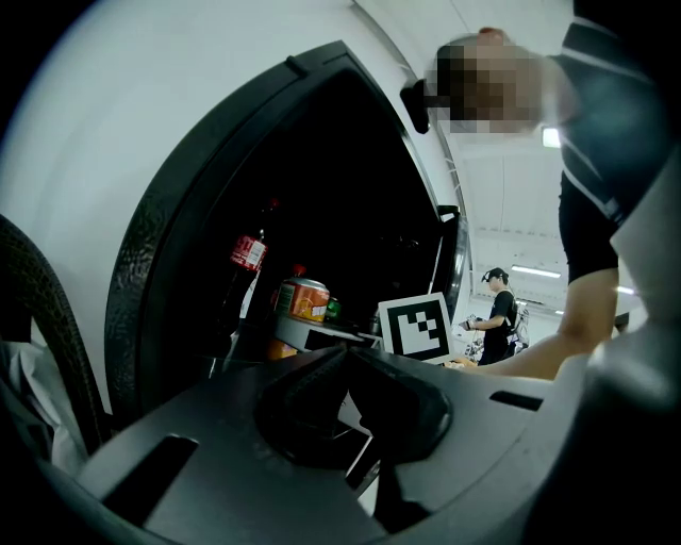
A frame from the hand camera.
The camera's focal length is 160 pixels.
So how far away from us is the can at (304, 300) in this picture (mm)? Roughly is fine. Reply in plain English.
184 mm from the camera.

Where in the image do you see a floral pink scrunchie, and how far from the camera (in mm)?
I don't see the floral pink scrunchie anywhere in the frame.

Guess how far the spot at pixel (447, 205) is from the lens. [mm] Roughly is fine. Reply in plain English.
It's roughly 289 mm from the lens.

